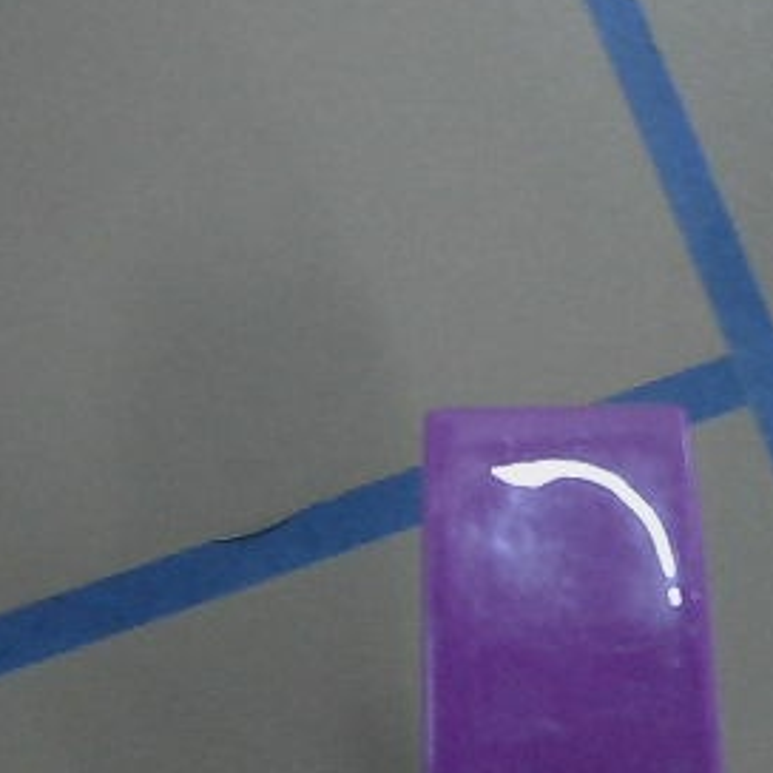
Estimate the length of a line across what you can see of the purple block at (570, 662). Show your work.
Physical span: about 3.2 cm
Opposite edges: (427, 662), (711, 662)
Span in the image = 711 - 427 = 284 px
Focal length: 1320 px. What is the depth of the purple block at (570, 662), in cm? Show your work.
Depth = focal length * physical span / span in the image = 1320 * 3.2 / 284 = 14.9 cm
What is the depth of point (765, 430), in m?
0.241
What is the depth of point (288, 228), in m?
0.250
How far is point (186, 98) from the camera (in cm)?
25.6
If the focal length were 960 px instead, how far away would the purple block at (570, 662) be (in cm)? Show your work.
Depth = focal length * physical span / span in the image = 960 * 3.2 / 284 = 10.8 cm
